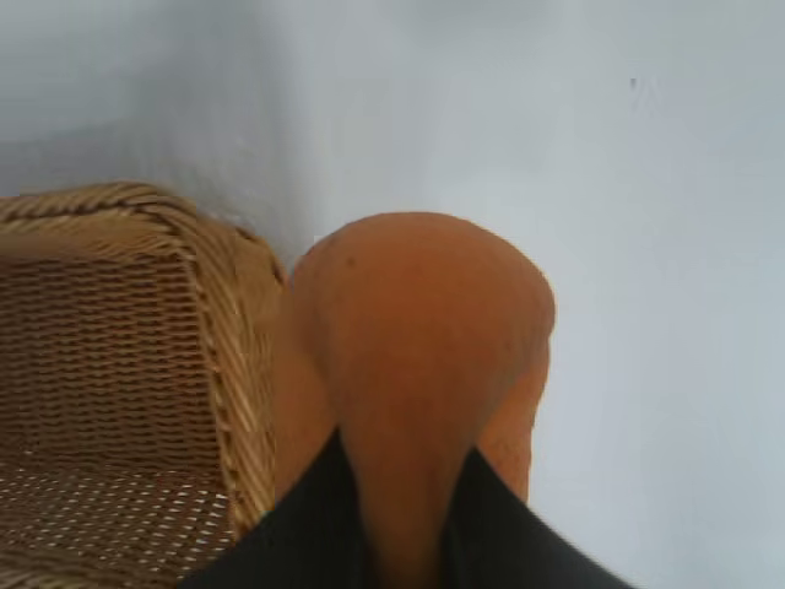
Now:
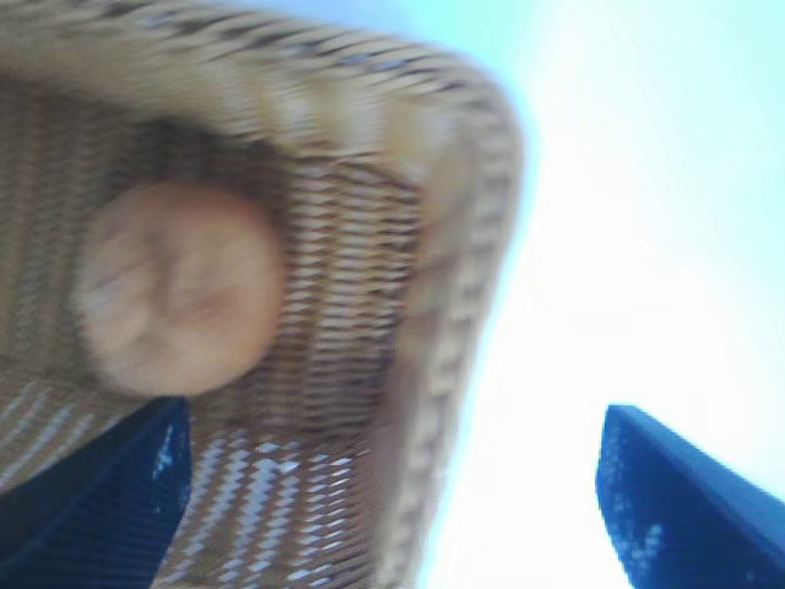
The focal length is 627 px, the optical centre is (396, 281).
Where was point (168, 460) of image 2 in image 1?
on the gripper
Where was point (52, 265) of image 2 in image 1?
[63, 359]
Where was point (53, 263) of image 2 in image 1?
[63, 357]
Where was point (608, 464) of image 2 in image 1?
on the gripper
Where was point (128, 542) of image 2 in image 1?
on the gripper
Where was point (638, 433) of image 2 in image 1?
on the gripper
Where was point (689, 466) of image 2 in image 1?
on the gripper
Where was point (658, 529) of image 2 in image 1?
on the gripper
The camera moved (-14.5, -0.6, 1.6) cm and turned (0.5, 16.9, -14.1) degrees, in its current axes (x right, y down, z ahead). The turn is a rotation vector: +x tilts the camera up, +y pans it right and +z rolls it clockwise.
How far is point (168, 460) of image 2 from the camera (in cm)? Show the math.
Same point in image 1: it moves with the camera, so can't triangulate
Depth by eye: about 10.9 cm
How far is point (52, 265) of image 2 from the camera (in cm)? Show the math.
Same point in image 1: (63, 359)
Lens distortion: small
With the camera's turn undone = (63, 359) rotated by (-0.5, -16.9, 14.1) degrees = (-240, 254)
Disparity in x = -240 - 52 = -292 px
Pixels from centre = -240 - 396 = -636 px
Depth = (focal length * move right - pixels from centre * move ahead) / disparity = (627 * (-14.5) - (-636) * 1.6) / (-292) = (-9091.5 - (-1017.6)) / (-292) = -8073.9 / (-292) = 27.7 cm
